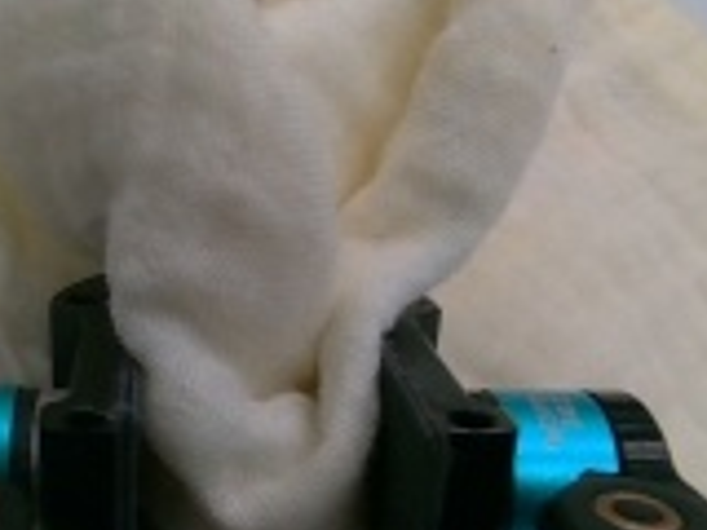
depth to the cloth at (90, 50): 9.0 cm
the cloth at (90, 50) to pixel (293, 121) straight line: 2.1 cm
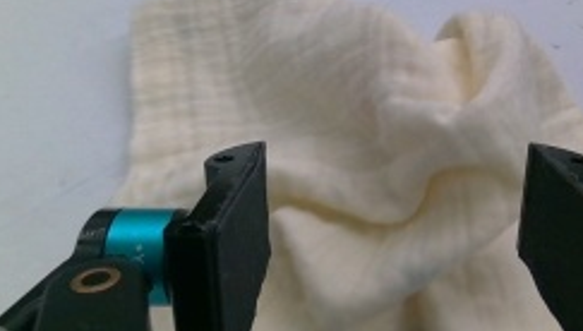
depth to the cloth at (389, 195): 15.8 cm
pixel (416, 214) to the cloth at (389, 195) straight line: 1.0 cm
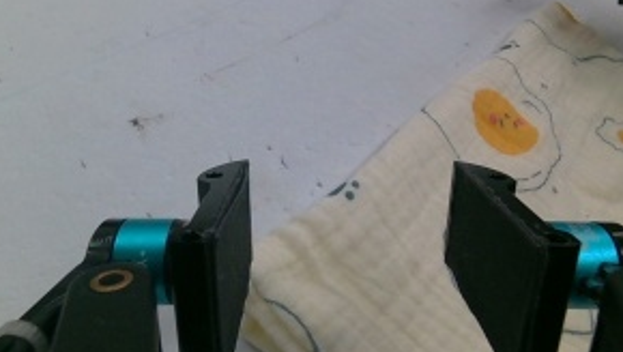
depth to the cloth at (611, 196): 21.9 cm
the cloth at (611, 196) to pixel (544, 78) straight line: 8.5 cm
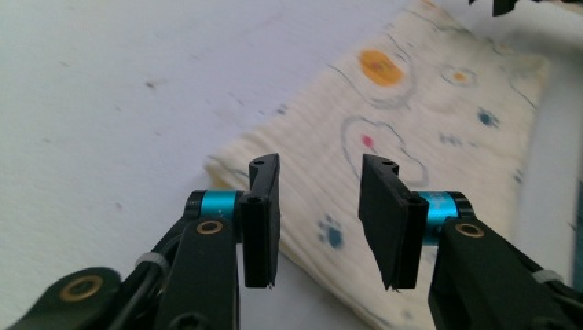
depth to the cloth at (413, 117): 21.5 cm
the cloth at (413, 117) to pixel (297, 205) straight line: 11.7 cm
